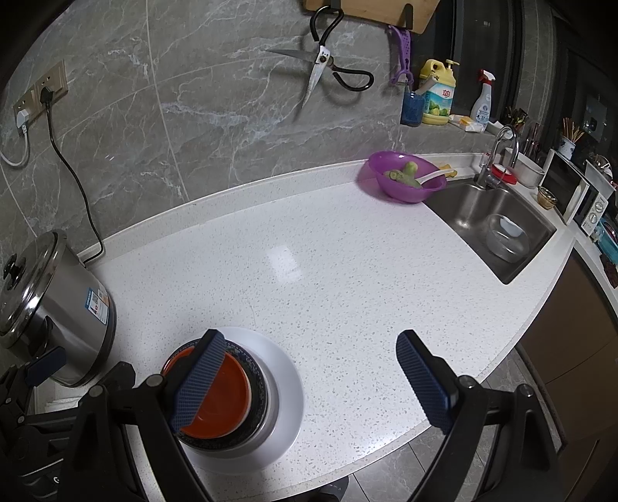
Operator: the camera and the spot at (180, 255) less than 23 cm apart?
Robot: No.
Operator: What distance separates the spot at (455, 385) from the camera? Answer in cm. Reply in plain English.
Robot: Measured from the camera, the spot at (455, 385) is 6.8 cm away.
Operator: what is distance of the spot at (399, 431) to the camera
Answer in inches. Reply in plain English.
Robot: The depth of the spot at (399, 431) is 9.8 in.
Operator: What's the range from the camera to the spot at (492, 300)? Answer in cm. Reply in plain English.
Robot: From the lens, the spot at (492, 300) is about 37.8 cm away.
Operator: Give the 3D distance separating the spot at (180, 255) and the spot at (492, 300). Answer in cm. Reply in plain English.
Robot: From the spot at (180, 255) to the spot at (492, 300) it is 67.2 cm.
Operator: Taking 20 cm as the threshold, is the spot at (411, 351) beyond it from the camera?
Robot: No.
